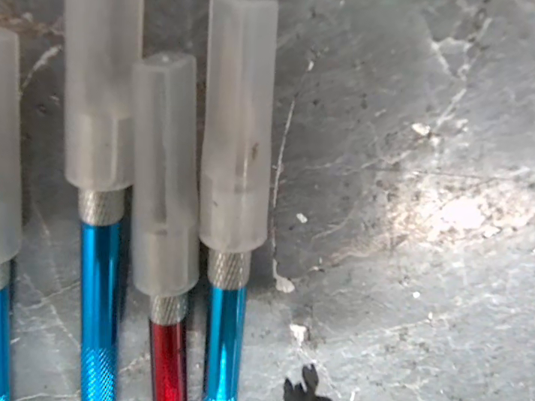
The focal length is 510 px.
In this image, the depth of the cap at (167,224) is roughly 9 centimeters.
